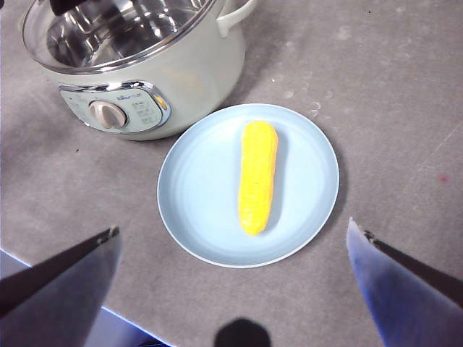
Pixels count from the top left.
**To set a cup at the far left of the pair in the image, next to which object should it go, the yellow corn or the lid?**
the lid

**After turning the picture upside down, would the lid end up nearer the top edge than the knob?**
no

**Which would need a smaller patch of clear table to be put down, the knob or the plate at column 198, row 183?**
the knob

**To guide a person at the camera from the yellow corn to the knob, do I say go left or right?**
left

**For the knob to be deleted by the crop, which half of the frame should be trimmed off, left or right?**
left

